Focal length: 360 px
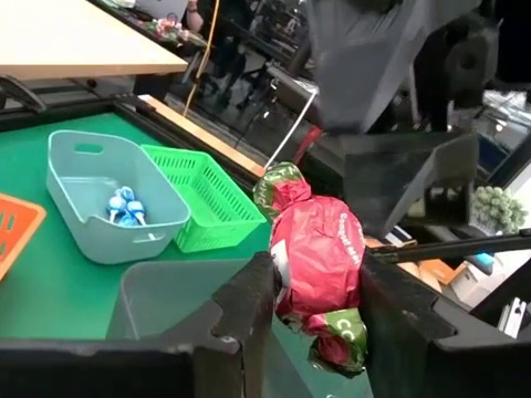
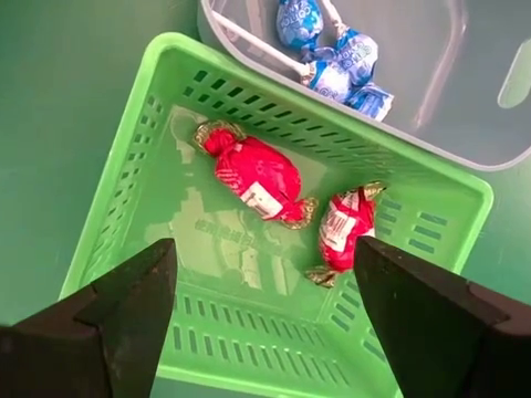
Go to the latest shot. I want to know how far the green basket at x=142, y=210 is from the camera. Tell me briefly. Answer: The camera is 16.6 centimeters from the green basket at x=142, y=210.
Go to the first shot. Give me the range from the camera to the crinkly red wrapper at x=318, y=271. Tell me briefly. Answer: About 9.3 centimeters from the camera.
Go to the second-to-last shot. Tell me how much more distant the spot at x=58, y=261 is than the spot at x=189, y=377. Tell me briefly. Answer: I'd say 28.1 centimeters.
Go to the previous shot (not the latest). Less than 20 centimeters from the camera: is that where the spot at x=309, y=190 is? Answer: Yes
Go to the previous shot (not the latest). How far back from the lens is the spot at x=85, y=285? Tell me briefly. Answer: Around 31.1 centimeters.
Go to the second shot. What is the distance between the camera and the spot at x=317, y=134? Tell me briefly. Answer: The spot at x=317, y=134 sits about 15.1 centimeters away.
